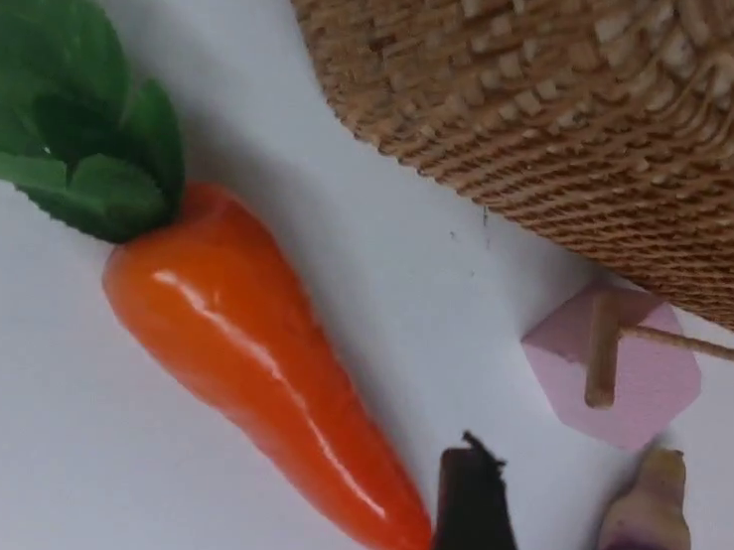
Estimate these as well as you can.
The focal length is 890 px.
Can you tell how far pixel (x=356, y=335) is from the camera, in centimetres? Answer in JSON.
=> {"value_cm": 26.6}
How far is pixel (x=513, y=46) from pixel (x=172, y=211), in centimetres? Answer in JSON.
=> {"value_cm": 9.1}
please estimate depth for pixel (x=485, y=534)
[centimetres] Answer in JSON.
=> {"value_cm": 9.2}
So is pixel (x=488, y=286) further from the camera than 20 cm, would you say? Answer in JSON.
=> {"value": true}
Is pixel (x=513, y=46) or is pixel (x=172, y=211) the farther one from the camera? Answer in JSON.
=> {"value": "pixel (x=172, y=211)"}
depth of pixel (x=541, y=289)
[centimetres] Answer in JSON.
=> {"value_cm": 29.8}
